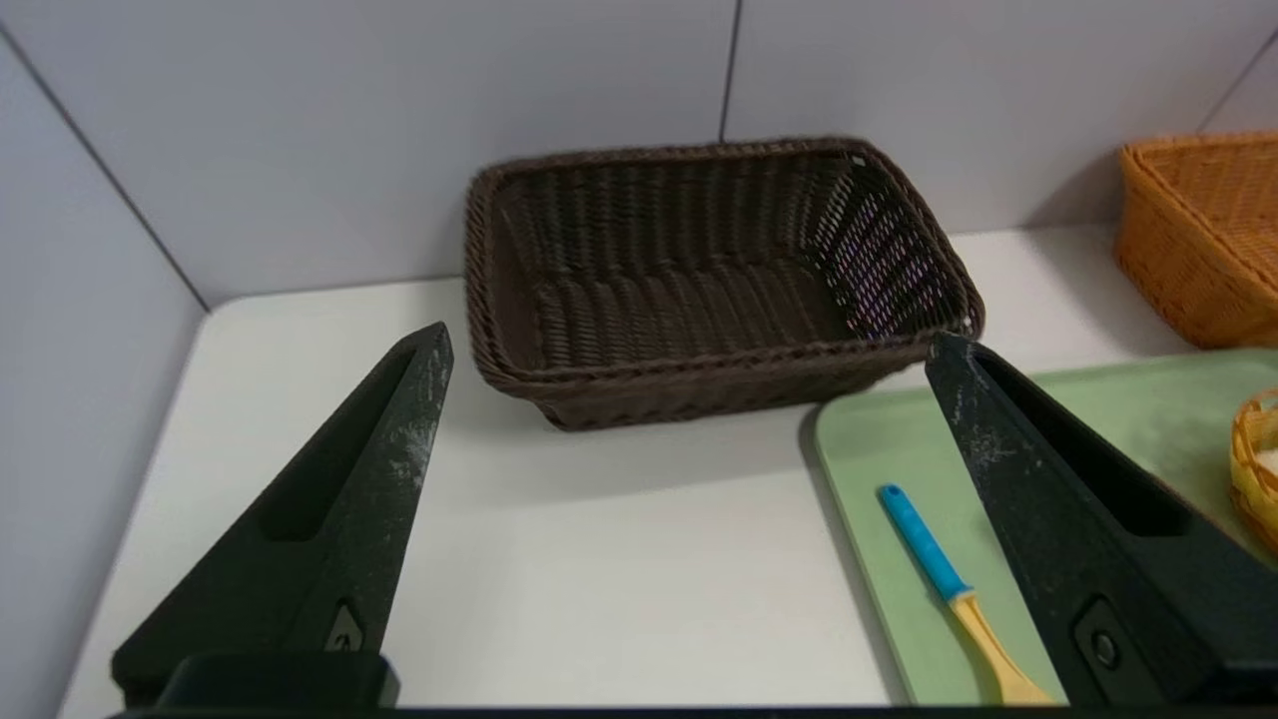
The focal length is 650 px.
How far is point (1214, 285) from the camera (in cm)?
45.7
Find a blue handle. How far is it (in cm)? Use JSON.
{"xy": [907, 520], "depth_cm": 38.8}
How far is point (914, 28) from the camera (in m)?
0.43
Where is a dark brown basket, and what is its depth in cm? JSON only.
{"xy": [716, 278], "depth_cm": 52.0}
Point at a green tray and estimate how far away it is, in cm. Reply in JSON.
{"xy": [1160, 405], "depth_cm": 45.6}
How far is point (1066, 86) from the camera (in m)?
0.48
